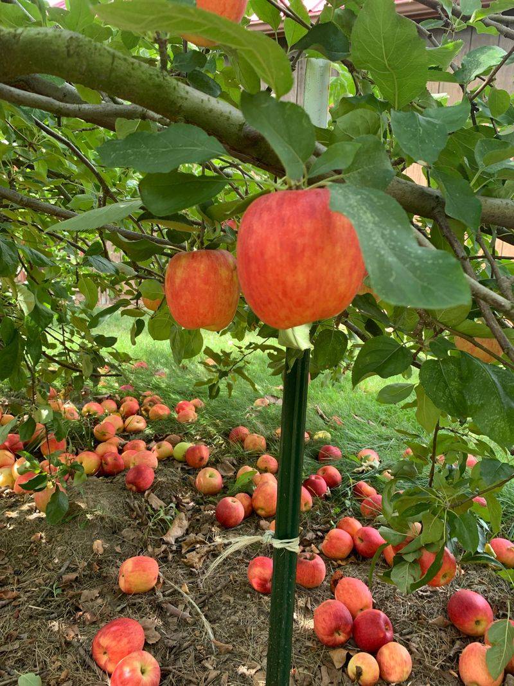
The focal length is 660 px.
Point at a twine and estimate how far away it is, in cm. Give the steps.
Location: (252, 541)
Endpoints: (207, 570), (299, 536)
Apparent size = sqrt((299 - 207)**2 + (570 - 536)**2) = 98 px
True size ~ 10.9 cm
Distance = focal length * true size / apparent size = 660 * 10.9 / 98 = 73.4 cm
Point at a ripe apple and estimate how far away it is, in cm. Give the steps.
Location: (292, 263)
Endpoints: (288, 191), (307, 323)
Apparent size = sqrt((307 - 288)**2 + (323 - 191)**2) = 133 px
True size ~ 7.3 cm
Distance = focal length * true size / apparent size = 660 * 7.3 / 133 = 36.2 cm
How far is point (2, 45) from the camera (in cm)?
34.5
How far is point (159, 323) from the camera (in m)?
0.711
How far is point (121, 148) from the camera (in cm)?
34.8
